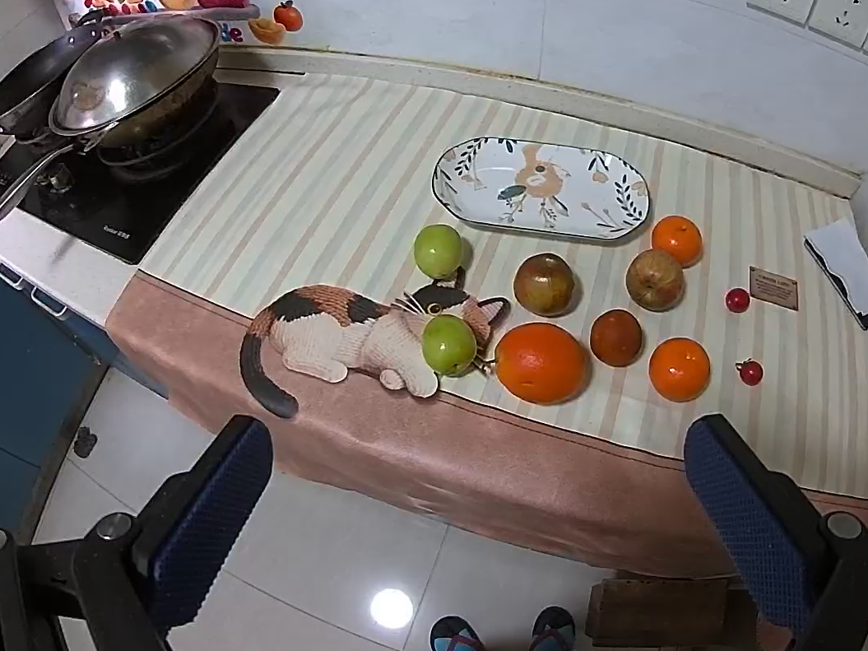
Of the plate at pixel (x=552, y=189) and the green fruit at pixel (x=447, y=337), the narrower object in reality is the green fruit.
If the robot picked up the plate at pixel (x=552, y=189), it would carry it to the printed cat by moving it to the left in the frame.
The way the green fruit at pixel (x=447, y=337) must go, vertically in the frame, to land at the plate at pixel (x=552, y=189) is up.
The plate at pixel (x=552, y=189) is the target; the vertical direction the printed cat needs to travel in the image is up.
